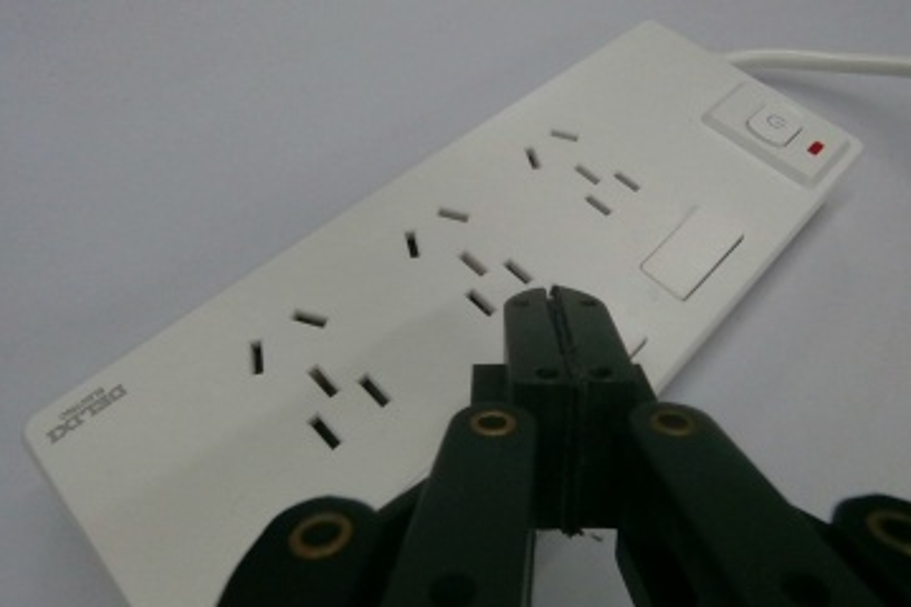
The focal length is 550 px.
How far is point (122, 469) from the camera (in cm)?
10.4
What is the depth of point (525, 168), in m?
0.150
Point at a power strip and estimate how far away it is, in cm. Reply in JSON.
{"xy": [633, 190], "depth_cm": 14.9}
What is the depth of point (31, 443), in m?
0.104
